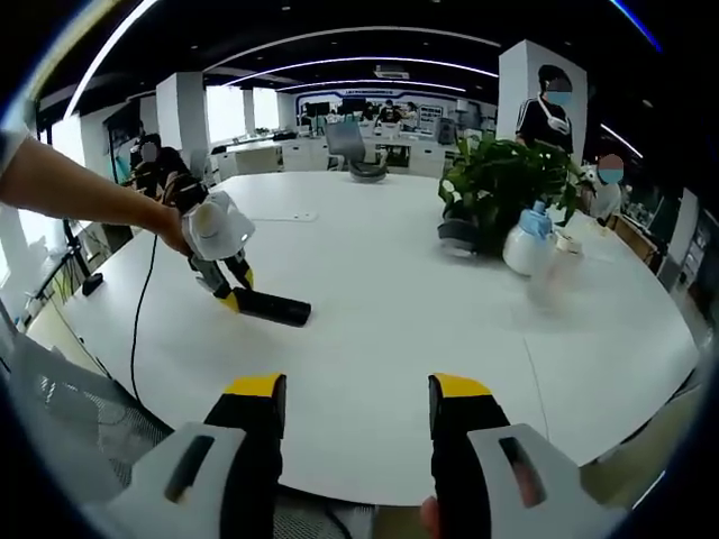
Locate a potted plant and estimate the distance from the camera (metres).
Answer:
[506,186], 0.411 metres

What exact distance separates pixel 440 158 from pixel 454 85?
362.2 cm

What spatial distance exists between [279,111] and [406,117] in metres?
3.42

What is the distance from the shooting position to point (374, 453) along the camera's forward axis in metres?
0.19

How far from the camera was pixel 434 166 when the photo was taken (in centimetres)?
232.8

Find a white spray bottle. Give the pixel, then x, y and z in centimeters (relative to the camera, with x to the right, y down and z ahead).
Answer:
[529, 246], at (34.5, -4.6, 38.3)

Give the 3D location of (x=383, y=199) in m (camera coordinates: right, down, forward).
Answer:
(0.087, -0.237, 0.772)

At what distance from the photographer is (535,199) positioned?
16.12 inches

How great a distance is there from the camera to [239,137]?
4.22 m

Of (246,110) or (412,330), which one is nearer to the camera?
(412,330)

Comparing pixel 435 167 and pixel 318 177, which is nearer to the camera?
pixel 318 177

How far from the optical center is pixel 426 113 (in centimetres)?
427.7

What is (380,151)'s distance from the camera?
94.35 inches

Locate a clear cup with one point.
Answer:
(548, 274)

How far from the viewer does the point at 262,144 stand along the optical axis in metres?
2.90

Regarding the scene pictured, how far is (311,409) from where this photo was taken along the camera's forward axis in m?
0.23

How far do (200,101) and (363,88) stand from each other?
147.45 inches

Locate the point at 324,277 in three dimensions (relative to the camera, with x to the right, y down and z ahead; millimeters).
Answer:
(-61, 15, 430)

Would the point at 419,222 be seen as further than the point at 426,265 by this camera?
Yes

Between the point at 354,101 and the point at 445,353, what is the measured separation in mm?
5599

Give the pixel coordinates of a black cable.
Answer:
[137,319]
